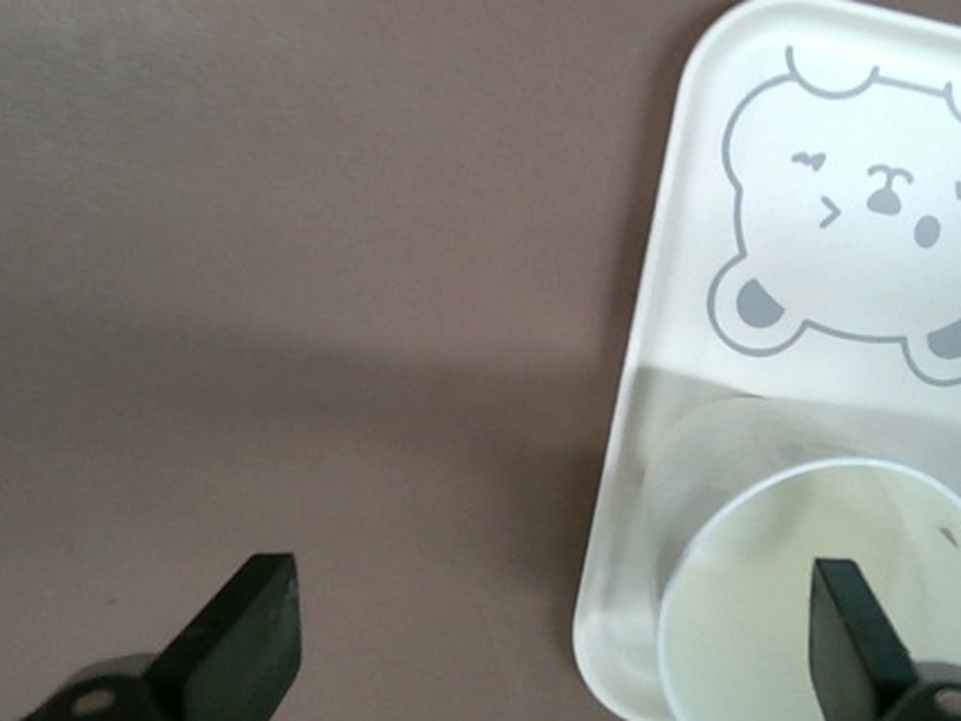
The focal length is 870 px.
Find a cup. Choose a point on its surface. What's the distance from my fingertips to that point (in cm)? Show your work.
Where the fingertips would meet: at (554, 606), depth ≈ 16.4 cm
Cup: at (748, 553), depth ≈ 26.4 cm
Ahead = object depth - fingertip depth = 26.4 - 16.4 = 10.0 cm
Right of the fingertips ≈ 5.3 cm
Down from the fingertips ≈ 2.2 cm
Straight-line distance = sqrt(ahead^2 + right^2 + down^2) = sqrt(10.0^2 + 5.3^2 + 2.2^2) = 11.5 cm
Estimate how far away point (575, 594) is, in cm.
26.6
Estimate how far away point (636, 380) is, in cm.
25.5
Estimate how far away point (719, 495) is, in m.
0.187
